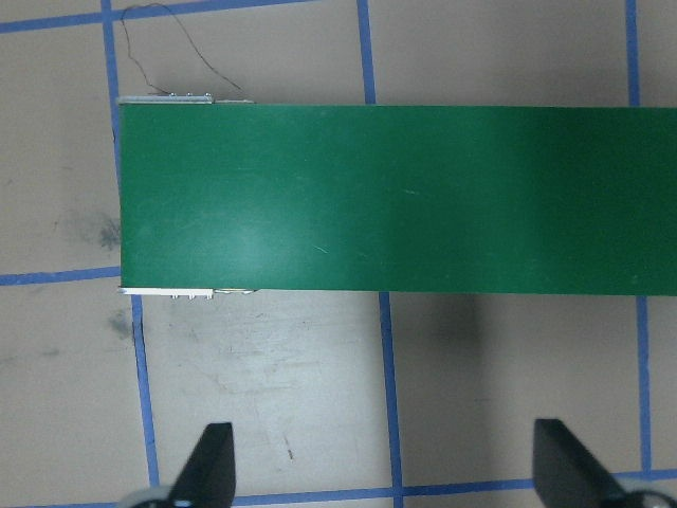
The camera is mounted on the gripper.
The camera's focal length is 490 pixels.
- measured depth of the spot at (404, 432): 0.476 metres
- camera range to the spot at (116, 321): 0.480 metres
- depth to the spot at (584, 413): 0.468 metres
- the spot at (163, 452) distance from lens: 0.485 metres
